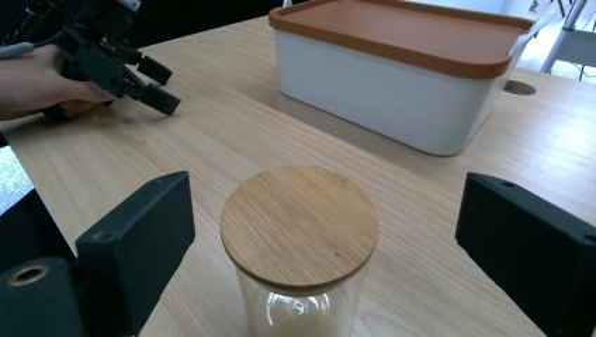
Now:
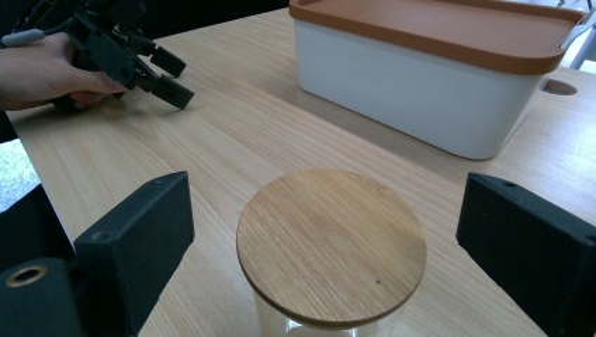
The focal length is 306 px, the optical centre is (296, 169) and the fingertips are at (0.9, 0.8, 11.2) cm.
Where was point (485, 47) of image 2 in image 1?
[444, 54]
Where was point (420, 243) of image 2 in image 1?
[374, 223]
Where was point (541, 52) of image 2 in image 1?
[491, 58]
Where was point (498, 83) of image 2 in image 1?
[457, 87]
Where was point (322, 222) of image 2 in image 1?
[293, 209]
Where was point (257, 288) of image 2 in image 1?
[238, 263]
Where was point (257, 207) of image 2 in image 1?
[238, 199]
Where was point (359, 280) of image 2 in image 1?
[321, 253]
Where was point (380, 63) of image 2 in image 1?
[354, 70]
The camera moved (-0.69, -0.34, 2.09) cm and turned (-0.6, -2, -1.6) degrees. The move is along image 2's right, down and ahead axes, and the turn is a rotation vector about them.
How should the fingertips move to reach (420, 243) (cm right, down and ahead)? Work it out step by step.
Match in image 1: (374, 223)
Lens distortion: small
Without the rotation = (374, 223) rotated by (0.6, 2, 1.6) degrees = (384, 223)
Parallax in x = 384 − 420 = -36 px
Pixels from centre = 384 − 296 = 88 px
Depth = (focal length × move right − pixels from centre × move ahead) / parallax = (306 × (-0.69) − 88 × 2.09) / (-36) = (-211.14 − 183.92) / (-36) = -395.06 / (-36) = 11.0 cm
Right of the camera = (x − centre x) × depth / focal length = (420 − 296) × 11.0 / 306 = 4.5 cm
Down from the camera = (y − centre y) × depth / focal length = (243 − 169) × 11.0 / 306 = 2.7 cm
Offset = (right, down, depth) − fingertips = (4.5, 2.7, 11.0) − (0.9, 0.8, 11.2) = (3.6, 1.9, -0.2) cm
Between the fingers? maybe
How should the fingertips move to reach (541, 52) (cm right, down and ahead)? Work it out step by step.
Match in image 1: (491, 58)
Lens distortion: small
Without the rotation = (491, 58) rotated by (0.6, 2, 1.6) degrees = (510, 57)
Parallax in x = 510 − 541 = -31 px
Pixels from centre = 510 − 296 = 214 px
Depth = (focal length × move right − pixels from centre × move ahead) / parallax = (306 × (-0.69) − 214 × 2.09) / (-31) = (-211.14 − 447.26) / (-31) = -658.4 / (-31) = 21.2 cm
Right of the camera ≈ 17.2 cm
Down from the camera ≈ -8.2 cm
Offset = (right, down, depth) − fingertips = (17.2, -8.2, 21.2) − (0.9, 0.8, 11.2) = (16.3, -9.0, 10.0) cm
Between the fingers? no
